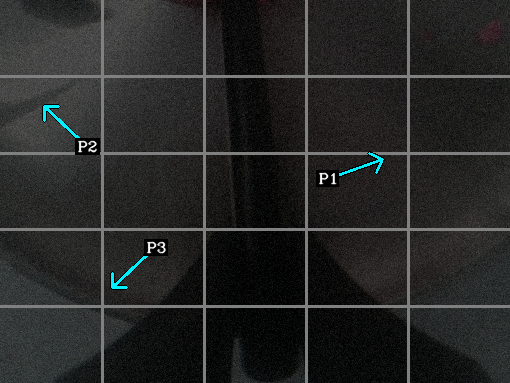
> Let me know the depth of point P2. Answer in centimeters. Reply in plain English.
That's 14.0cm.
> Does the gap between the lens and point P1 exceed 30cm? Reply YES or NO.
NO
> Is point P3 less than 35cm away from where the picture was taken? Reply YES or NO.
YES
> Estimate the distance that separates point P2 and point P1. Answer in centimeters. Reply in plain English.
Roughly 12.1cm.
